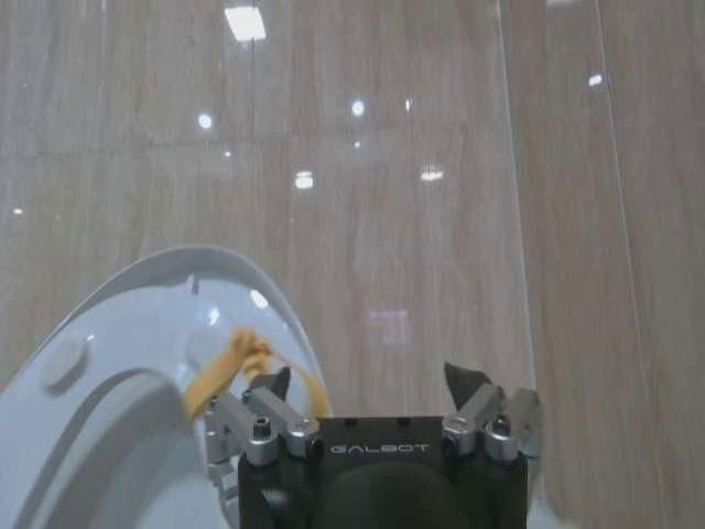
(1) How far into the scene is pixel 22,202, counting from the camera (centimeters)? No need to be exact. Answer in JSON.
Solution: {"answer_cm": 83}
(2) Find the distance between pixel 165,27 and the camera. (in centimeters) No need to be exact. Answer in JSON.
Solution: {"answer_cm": 87}
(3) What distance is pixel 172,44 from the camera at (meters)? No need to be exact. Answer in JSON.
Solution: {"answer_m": 0.87}
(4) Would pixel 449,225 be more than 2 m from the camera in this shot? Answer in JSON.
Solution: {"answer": false}
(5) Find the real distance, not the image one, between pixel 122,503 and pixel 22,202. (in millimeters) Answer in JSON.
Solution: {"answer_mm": 773}
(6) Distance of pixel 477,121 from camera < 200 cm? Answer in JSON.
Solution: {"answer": true}
